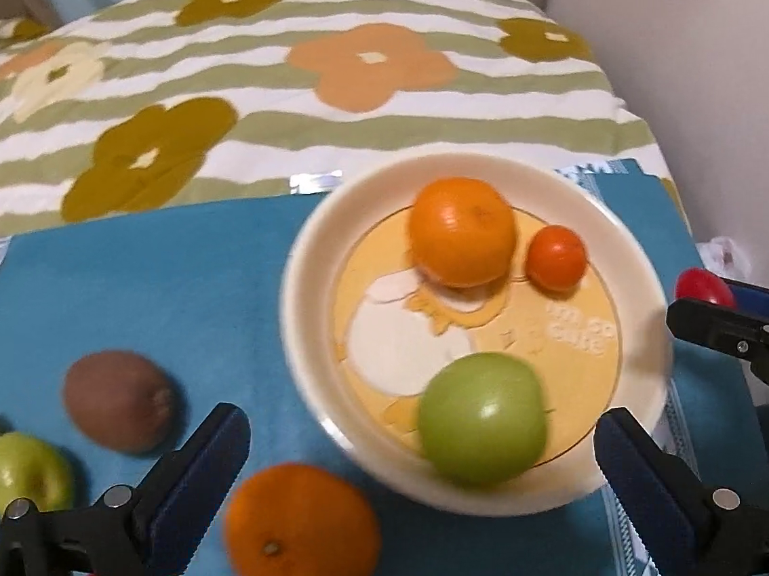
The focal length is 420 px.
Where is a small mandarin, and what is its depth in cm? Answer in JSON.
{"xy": [556, 257], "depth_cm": 21.3}
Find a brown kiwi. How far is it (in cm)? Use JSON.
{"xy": [119, 401], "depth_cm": 14.2}
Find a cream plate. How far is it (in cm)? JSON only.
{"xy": [305, 310], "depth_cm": 18.4}
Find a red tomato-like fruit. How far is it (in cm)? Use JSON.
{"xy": [705, 289], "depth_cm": 15.5}
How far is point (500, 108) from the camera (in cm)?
61.6
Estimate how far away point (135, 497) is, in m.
0.062
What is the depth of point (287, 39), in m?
0.646
